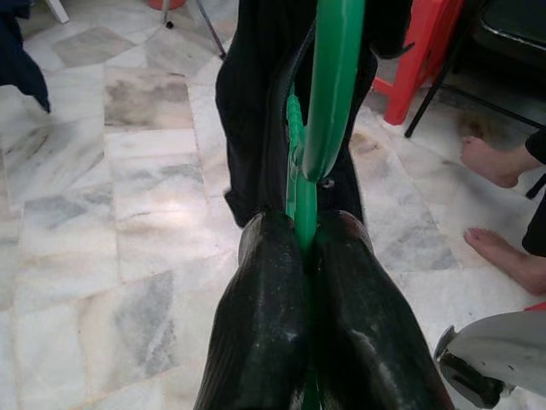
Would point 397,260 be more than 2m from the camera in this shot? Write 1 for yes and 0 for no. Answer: 0
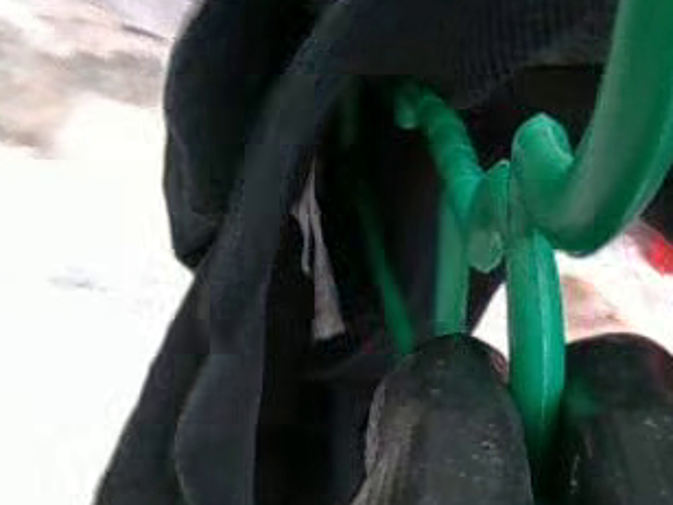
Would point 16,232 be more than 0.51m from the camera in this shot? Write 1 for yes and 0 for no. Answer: 1
